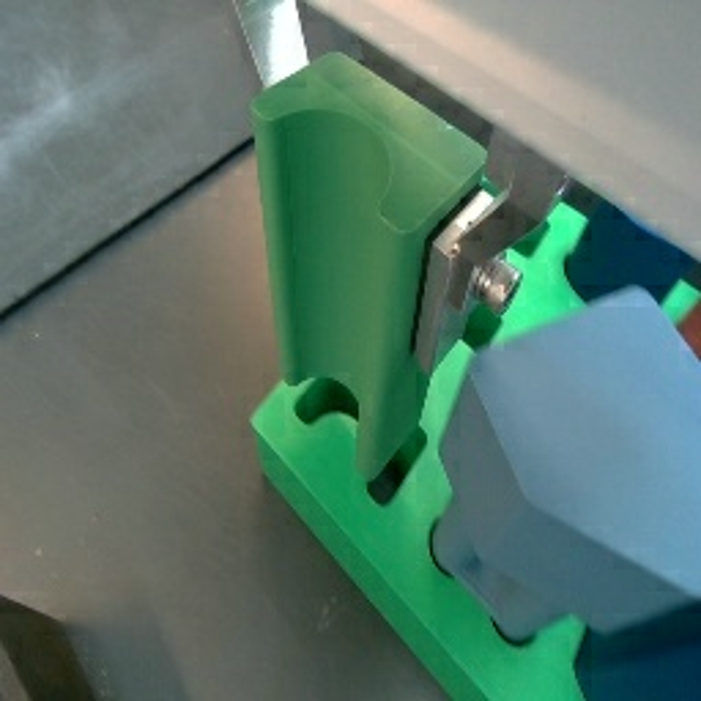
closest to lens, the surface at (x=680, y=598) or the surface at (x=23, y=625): surface at (x=680, y=598)
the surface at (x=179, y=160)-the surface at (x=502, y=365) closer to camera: surface at (x=502, y=365)
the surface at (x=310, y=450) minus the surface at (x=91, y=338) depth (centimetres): -8.5
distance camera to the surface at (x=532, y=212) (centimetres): 9.4
